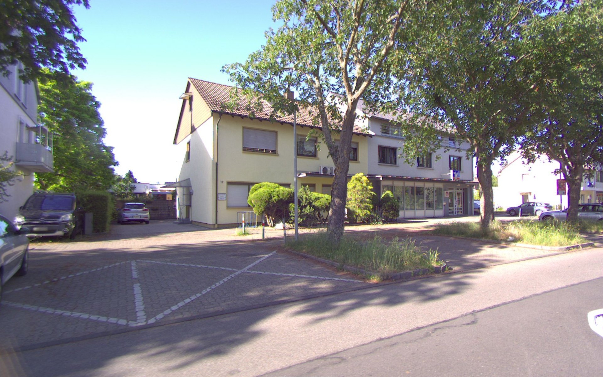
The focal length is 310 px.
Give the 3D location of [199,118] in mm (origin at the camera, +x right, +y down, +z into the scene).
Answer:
(-6088, -4025, 18007)

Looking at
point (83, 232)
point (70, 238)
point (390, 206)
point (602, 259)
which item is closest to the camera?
point (602, 259)

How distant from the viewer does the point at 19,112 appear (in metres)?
15.9

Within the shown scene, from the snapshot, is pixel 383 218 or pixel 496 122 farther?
pixel 383 218

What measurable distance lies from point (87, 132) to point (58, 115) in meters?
3.33

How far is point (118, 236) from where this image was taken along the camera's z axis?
39.0 ft

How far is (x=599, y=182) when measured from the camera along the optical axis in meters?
52.3

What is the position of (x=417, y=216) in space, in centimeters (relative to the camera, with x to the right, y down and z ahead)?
(846, 186, 2298)

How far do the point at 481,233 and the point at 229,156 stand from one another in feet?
41.3

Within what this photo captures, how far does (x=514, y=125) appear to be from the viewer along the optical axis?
13.8 m

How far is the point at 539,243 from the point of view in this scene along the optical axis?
1006 centimetres

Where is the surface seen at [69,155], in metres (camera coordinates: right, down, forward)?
(-18.27, -2.61, 24.11)

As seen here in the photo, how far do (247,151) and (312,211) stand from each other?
4.89m

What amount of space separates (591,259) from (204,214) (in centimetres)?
1586

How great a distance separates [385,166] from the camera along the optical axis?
2375 cm

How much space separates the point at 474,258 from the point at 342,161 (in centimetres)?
435

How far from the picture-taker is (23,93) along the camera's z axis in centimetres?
1651

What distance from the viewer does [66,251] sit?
28.3ft

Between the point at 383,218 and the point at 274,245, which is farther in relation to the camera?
the point at 383,218

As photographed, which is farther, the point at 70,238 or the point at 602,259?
the point at 70,238

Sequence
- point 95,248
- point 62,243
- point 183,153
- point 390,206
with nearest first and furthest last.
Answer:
point 95,248 → point 62,243 → point 390,206 → point 183,153

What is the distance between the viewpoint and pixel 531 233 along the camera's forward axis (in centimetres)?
1123

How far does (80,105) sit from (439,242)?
2825 cm
